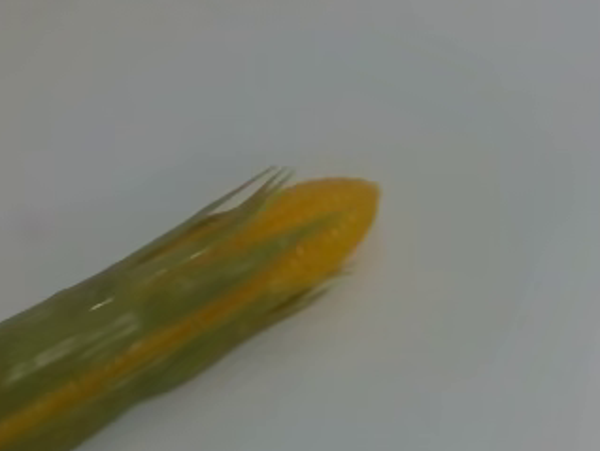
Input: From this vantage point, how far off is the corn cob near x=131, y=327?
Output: approximately 39.1 cm
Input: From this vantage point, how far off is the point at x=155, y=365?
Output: approximately 40.0 cm
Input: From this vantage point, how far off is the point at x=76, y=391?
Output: approximately 38.7 cm
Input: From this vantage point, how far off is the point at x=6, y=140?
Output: approximately 49.5 cm
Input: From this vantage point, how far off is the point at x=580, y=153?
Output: approximately 47.4 cm
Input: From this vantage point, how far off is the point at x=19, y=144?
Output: approximately 49.3 cm
